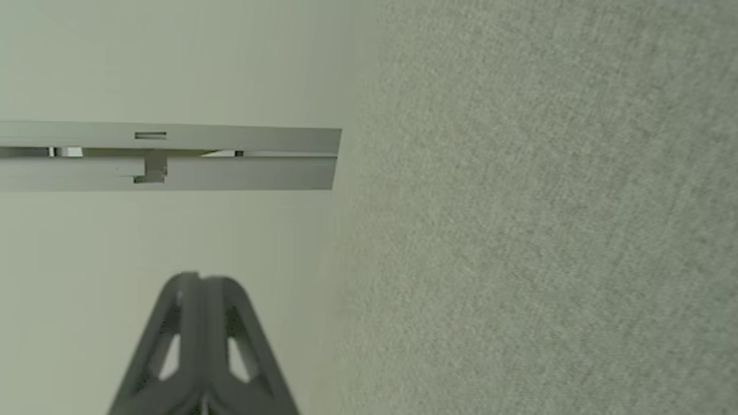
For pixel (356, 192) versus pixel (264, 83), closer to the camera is pixel (356, 192).
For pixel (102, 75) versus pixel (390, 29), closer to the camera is pixel (390, 29).
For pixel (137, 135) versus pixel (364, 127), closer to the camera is pixel (364, 127).
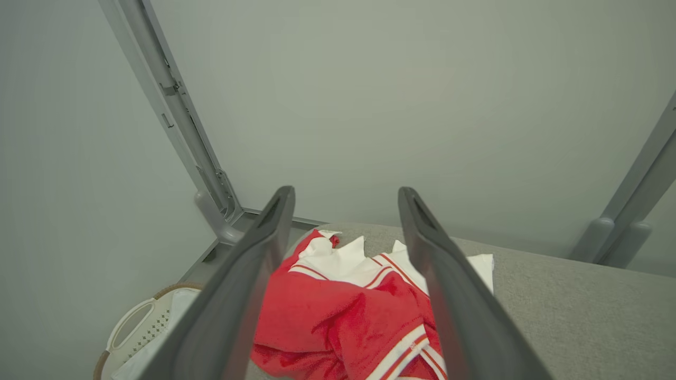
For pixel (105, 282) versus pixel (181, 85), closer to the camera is pixel (105, 282).
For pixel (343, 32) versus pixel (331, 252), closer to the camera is pixel (331, 252).
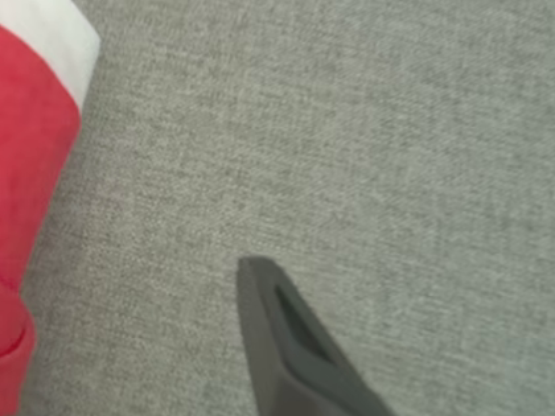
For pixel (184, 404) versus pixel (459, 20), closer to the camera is pixel (184, 404).
